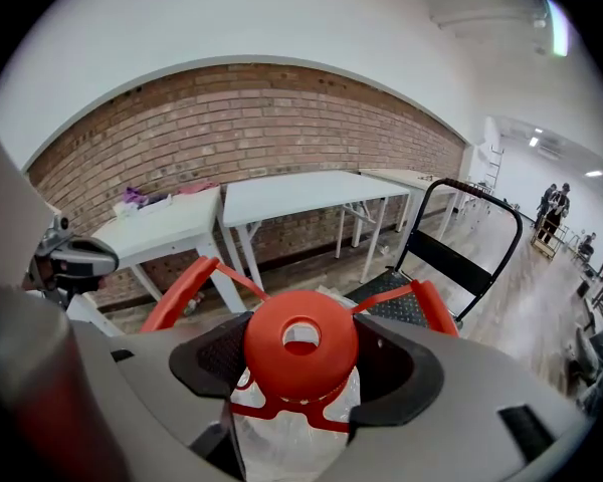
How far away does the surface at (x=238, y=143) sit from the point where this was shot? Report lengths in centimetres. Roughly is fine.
75 centimetres
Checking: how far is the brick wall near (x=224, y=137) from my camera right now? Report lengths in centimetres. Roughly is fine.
70 centimetres
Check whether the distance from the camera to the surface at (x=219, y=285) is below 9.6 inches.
no
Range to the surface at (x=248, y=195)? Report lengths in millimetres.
581 millimetres
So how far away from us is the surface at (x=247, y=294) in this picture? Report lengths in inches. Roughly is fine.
42 inches
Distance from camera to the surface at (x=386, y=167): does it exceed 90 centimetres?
yes
